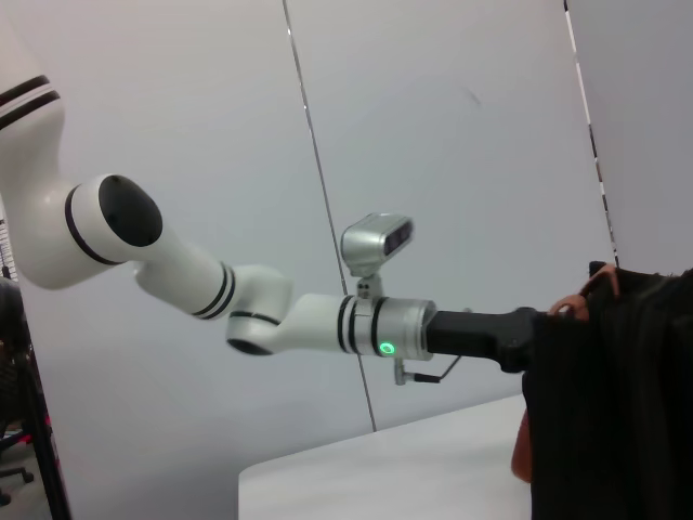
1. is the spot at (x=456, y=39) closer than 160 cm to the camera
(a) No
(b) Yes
(b)
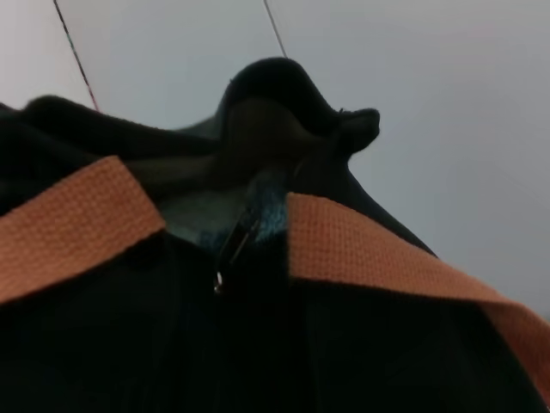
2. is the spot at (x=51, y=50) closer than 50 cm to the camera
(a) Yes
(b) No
(b)
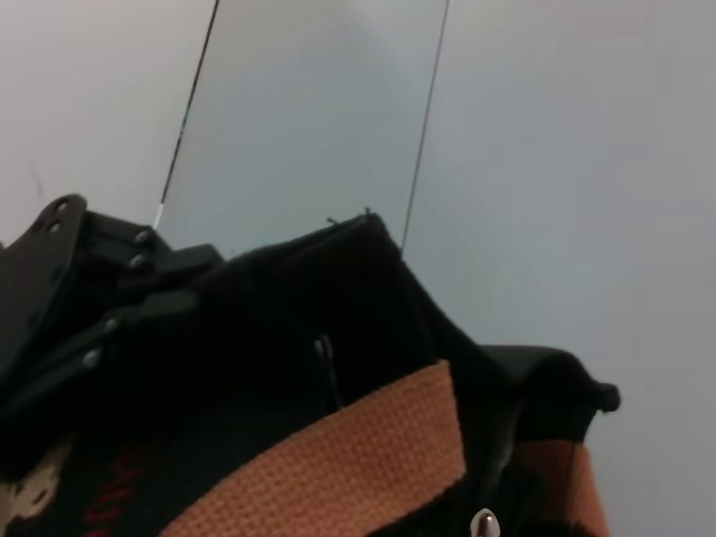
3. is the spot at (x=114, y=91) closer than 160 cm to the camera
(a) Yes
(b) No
(a)
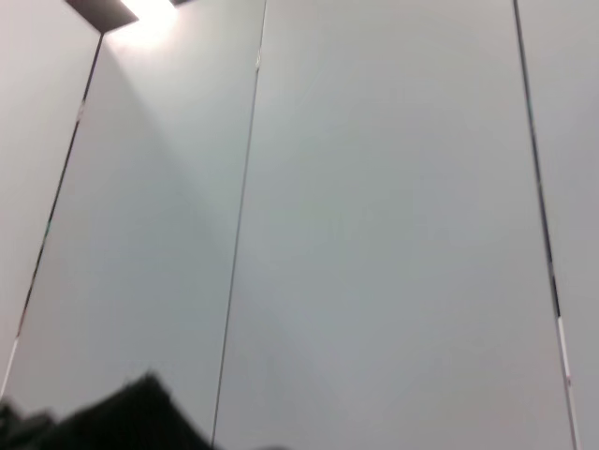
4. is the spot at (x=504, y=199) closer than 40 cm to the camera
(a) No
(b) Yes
(a)
